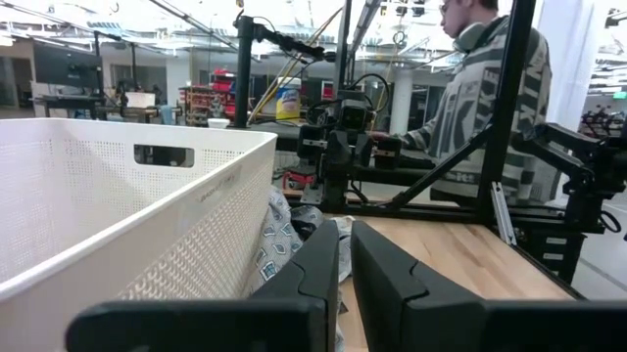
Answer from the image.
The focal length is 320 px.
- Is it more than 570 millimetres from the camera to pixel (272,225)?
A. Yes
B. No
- B
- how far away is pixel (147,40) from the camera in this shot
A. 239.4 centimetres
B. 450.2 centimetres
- B
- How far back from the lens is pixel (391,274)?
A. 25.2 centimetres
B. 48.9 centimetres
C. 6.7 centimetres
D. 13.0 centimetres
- C
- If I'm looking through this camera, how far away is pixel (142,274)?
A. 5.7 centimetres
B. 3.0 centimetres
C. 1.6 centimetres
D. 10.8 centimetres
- D
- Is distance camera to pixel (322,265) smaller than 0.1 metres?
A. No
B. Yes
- B
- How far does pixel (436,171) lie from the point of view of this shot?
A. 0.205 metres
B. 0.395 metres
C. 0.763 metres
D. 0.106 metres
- C
